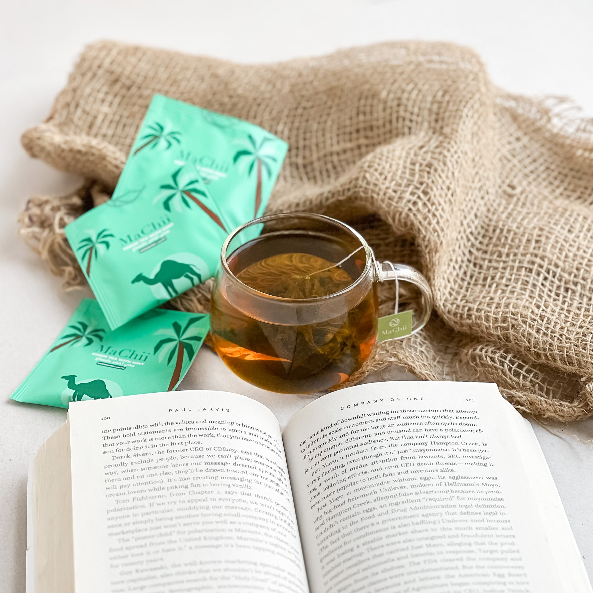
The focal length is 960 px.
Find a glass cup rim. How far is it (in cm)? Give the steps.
Location: (302, 215)
Edges: (220, 254), (373, 259)
Span in pixels = sqrt((373 - 220)^2 + (259 - 254)^2) = 153 px
Real span: about 8.4 cm
Distance from the camera = focal length * real span / span in pixels = 960 * 8.4 / 153 = 52.7 cm
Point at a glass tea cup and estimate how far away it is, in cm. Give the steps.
Location: (301, 302)
Edges: (210, 327), (415, 270)
Span in pixels = sqrt((415 - 210)^2 + (327 - 270)^2) = 213 px
Real span: about 11.7 cm
Distance from the camera = focal length * real span / span in pixels = 960 * 11.7 / 213 = 52.7 cm
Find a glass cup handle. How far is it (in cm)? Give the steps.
Location: (407, 277)
Edges: (388, 261), (429, 318)
Span in pixels = sqrt((429 - 388)^2 + (318 - 261)^2) = 70 px
Real span: about 3.9 cm
Distance from the camera = focal length * real span / span in pixels = 960 * 3.9 / 70 = 53.5 cm
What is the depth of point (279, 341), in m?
0.508
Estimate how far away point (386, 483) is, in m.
0.473
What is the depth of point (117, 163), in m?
0.627
